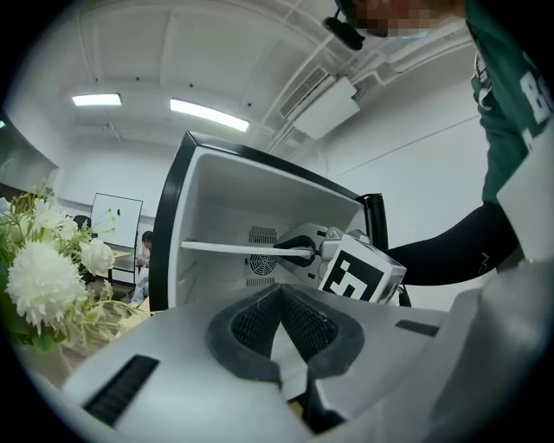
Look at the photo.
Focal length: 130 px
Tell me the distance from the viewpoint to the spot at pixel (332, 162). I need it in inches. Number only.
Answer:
74.4
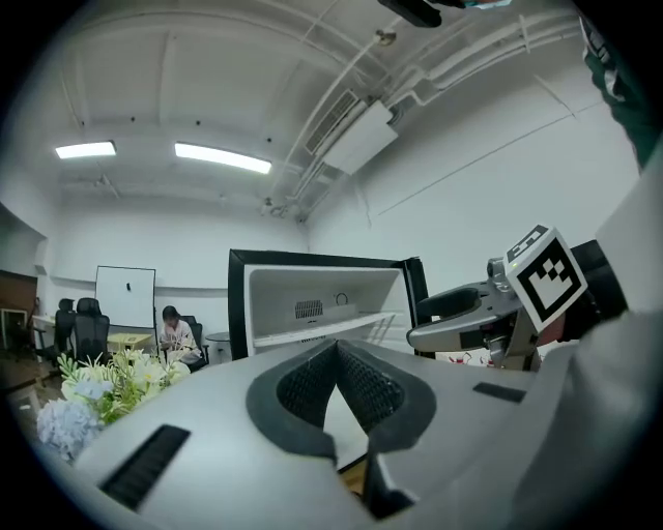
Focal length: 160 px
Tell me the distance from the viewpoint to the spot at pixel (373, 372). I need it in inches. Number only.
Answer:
2.7
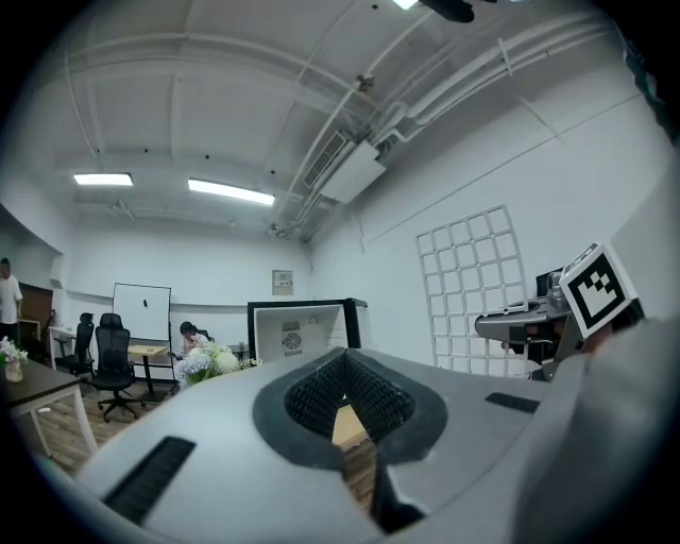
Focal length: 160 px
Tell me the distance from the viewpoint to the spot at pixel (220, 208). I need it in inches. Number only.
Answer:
98.5
